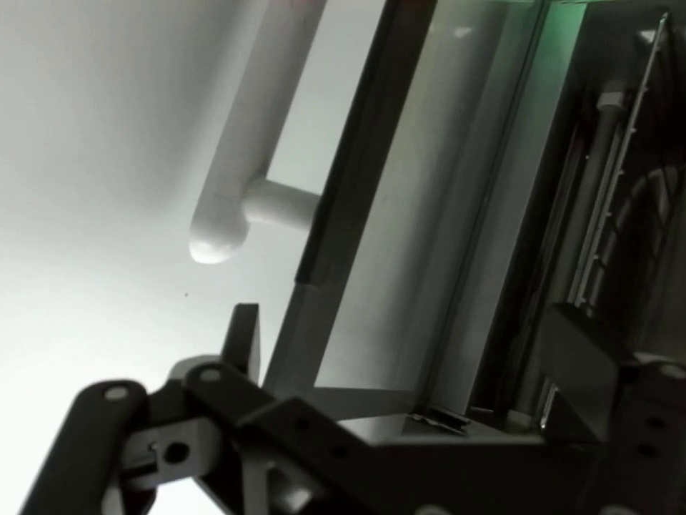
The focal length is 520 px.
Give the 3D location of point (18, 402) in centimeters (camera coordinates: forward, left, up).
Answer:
(14.7, 9.5, -4.3)

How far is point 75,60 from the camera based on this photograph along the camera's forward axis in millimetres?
143

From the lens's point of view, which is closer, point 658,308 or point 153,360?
point 153,360

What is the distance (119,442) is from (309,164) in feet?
0.50

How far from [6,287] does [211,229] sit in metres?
0.06

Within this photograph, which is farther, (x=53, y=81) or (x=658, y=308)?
(x=658, y=308)

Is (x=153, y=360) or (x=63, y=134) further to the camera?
(x=153, y=360)

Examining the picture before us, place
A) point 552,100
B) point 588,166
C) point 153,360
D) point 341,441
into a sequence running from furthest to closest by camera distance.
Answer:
point 588,166
point 552,100
point 153,360
point 341,441

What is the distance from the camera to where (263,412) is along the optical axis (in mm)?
95

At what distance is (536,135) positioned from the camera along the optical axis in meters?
0.31

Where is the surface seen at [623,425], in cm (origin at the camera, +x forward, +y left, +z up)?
(9.5, -4.8, -2.9)

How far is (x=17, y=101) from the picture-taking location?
13.3 cm

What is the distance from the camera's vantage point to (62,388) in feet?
0.52

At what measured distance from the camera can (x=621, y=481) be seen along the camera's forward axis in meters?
0.08

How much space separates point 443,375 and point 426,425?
0.097 feet

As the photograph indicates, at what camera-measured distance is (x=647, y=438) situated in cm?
9.2

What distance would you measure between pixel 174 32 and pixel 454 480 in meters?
0.15

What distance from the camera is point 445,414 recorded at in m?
0.29

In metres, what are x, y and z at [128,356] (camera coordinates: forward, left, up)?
(0.172, 0.073, -0.034)

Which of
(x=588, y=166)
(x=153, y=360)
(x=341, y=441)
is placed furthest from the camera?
(x=588, y=166)

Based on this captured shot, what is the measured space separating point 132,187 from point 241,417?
0.10 meters

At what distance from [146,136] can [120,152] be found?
1.1 cm

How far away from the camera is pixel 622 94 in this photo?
0.39 m
